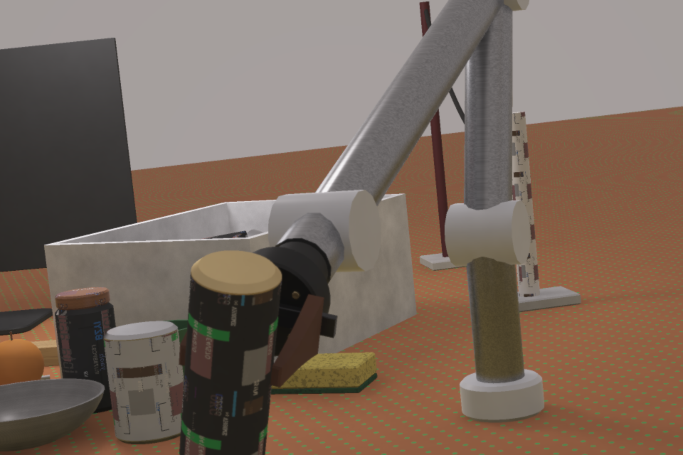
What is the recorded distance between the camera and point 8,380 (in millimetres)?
1545

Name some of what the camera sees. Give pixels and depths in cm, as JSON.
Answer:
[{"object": "jar", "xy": [85, 336], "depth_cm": 141.4}, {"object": "can", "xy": [145, 381], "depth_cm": 127.2}]

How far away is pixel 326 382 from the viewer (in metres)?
1.412

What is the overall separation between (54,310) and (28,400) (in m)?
0.209

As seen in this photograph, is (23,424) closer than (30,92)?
Yes

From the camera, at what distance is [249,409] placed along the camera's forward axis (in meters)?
0.772

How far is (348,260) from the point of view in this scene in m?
0.955

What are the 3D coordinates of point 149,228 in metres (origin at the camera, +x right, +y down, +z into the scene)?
(-0.260, 0.001, 1.767)

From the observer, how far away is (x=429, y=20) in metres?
2.172

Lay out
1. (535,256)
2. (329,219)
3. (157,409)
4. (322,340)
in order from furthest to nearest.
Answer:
1. (535,256)
2. (322,340)
3. (157,409)
4. (329,219)

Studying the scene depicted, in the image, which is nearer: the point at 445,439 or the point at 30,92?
the point at 445,439

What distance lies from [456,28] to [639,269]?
3.052 ft

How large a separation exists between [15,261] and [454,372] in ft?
2.889

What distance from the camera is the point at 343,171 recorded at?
3.303ft

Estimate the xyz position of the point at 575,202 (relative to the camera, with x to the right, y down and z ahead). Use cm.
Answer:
(53.4, -5.6, 297.3)

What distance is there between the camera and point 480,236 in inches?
48.04

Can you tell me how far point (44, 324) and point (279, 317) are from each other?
1268mm

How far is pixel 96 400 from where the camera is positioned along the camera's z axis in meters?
1.321
